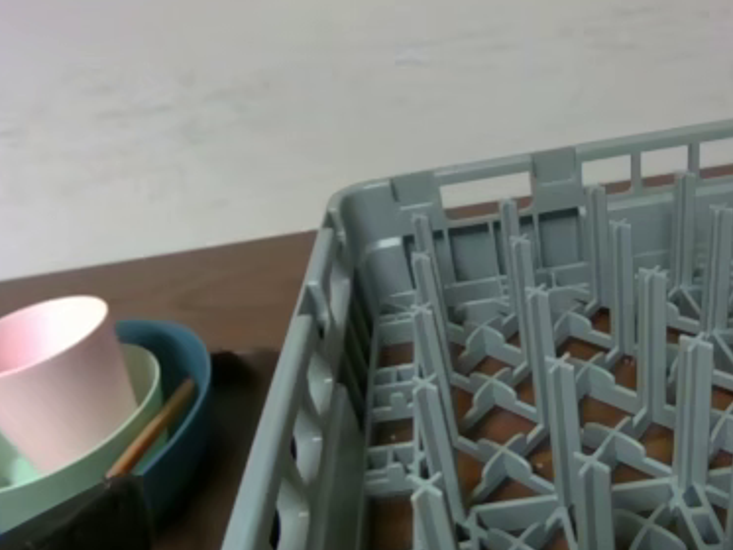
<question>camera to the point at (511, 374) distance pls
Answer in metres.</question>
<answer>Approximately 0.358 m.</answer>
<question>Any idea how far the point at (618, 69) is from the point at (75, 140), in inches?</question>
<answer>Approximately 19.6 in.</answer>
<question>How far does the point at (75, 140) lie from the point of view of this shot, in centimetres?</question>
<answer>Approximately 63.0 cm.</answer>
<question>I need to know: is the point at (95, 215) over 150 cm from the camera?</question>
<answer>No.</answer>
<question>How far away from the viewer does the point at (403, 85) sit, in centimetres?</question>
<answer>Approximately 57.3 cm.</answer>
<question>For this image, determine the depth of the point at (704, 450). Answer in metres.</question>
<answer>Approximately 0.251 m.</answer>
